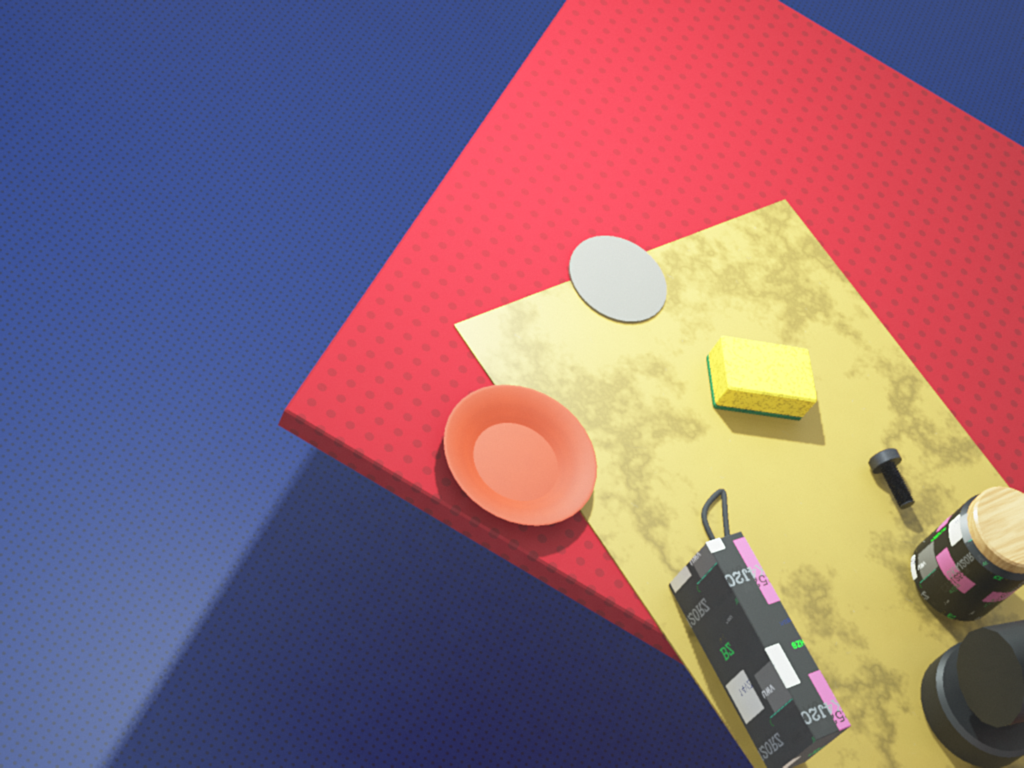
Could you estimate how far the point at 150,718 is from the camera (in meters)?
1.941

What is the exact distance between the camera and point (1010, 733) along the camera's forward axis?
151.3cm

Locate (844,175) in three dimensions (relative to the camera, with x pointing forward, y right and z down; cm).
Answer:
(188.8, 35.9, -22.5)

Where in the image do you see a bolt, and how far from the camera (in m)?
(892, 475), 1.648 m

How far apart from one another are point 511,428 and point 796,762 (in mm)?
376

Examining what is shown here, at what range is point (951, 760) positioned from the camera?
59.86 inches

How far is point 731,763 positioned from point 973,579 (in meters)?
0.690

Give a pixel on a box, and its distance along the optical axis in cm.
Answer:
[757,653], 143.0 cm

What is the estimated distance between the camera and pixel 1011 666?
1.439m

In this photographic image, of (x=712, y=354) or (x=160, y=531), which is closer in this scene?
(x=712, y=354)

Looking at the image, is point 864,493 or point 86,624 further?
point 86,624

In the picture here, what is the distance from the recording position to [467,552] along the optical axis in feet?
7.198

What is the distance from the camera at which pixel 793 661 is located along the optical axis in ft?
4.664

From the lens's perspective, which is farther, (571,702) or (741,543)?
(571,702)

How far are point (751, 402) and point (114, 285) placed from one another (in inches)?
37.55

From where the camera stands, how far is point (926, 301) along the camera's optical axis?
182.5 cm

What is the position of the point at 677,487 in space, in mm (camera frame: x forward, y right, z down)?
(1582, 150, 94)

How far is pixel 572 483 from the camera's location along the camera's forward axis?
60.31 inches

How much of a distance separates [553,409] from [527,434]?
3.3 cm
